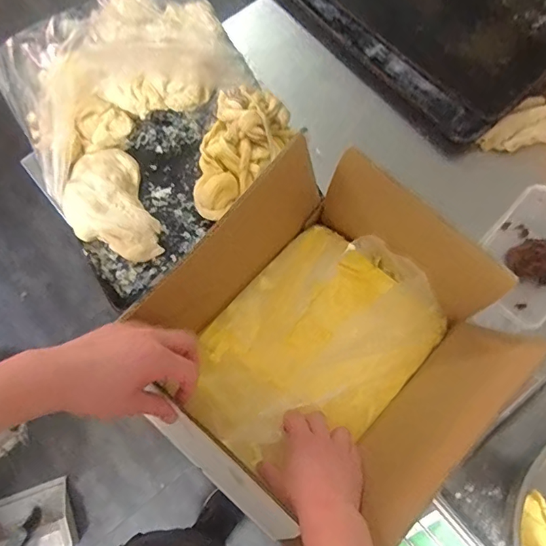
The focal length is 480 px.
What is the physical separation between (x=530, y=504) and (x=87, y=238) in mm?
773

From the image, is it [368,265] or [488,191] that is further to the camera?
[488,191]

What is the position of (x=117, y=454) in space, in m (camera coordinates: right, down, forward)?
(-0.523, 0.610, 1.517)

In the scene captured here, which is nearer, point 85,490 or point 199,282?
point 199,282

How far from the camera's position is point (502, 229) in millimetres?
881

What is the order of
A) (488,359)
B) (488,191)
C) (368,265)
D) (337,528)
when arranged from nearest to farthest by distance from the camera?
(337,528), (488,359), (368,265), (488,191)

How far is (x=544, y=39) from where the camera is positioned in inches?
37.49

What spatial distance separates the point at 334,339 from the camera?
1.931 feet

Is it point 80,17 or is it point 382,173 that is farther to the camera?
point 80,17

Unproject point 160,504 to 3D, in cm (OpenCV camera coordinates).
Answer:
(-37.0, 76.0, 146.8)

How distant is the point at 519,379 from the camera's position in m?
0.525

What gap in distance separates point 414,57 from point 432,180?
24.9 cm

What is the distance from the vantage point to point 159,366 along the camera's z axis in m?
0.466

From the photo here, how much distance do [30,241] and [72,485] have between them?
0.865 meters

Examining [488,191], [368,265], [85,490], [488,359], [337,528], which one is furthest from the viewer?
[85,490]

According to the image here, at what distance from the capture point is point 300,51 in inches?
39.74

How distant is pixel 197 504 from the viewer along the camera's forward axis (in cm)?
146.0

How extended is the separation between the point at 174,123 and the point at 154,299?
0.512 metres

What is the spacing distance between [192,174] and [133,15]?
1.124 ft

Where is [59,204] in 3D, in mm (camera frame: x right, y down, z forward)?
(-376, -116, 853)

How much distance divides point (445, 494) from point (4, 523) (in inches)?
53.77

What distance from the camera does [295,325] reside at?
67.4 centimetres

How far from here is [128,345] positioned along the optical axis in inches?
18.37
